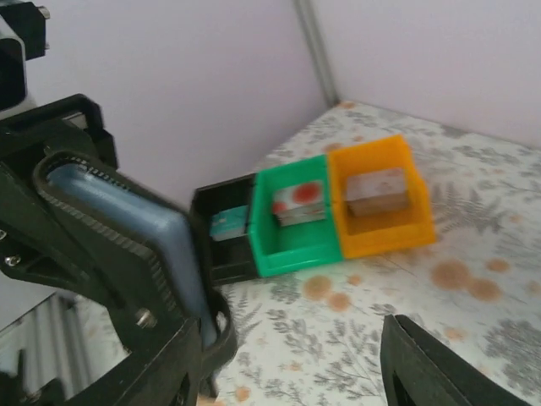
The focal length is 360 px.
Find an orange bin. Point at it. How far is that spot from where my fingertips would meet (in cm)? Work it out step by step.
Where the fingertips would meet: at (295, 335), depth ≈ 9.5 cm
Orange bin: at (379, 233), depth ≈ 47.7 cm
Ahead = object depth - fingertip depth = 47.7 - 9.5 = 38.2 cm
Right of the fingertips ≈ 11.9 cm
Down from the fingertips ≈ 0.1 cm
Distance = √(ahead² + right² + down²) = √(38.2² + 11.9² + 0.1²) = 40.0 cm
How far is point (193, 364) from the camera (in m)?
0.088
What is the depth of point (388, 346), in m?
0.093
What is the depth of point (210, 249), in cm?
63.7
